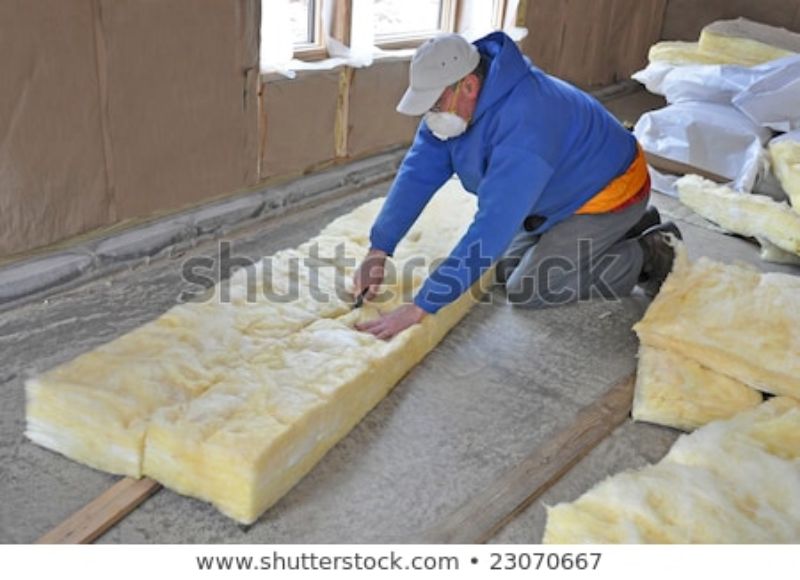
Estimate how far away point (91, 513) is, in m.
1.91
